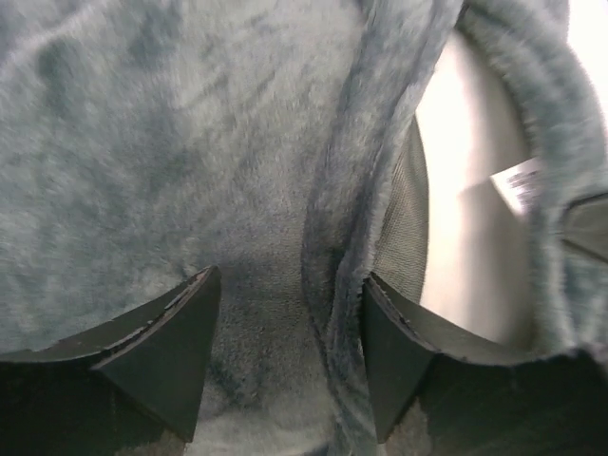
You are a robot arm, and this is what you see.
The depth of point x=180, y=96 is 16 centimetres.
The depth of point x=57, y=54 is 17 centimetres.
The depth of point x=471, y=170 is 17 centimetres.
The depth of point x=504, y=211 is 17 centimetres.
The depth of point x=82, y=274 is 16 centimetres.
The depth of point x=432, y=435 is 7 centimetres.
